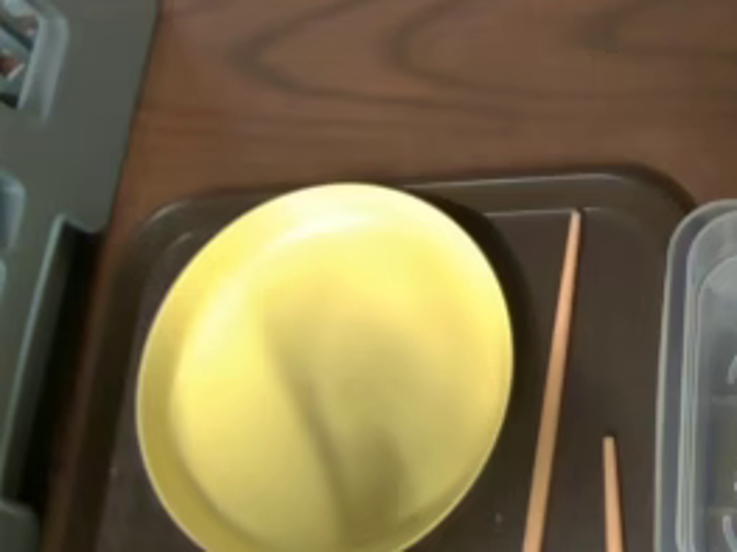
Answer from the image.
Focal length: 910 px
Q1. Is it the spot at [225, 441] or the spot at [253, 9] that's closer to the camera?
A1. spot at [225, 441]

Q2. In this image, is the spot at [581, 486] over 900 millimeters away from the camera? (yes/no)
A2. No.

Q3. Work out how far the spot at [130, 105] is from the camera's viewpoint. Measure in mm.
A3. 544

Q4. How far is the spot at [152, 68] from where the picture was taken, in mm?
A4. 553

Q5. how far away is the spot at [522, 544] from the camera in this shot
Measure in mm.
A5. 370

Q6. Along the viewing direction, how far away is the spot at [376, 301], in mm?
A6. 439

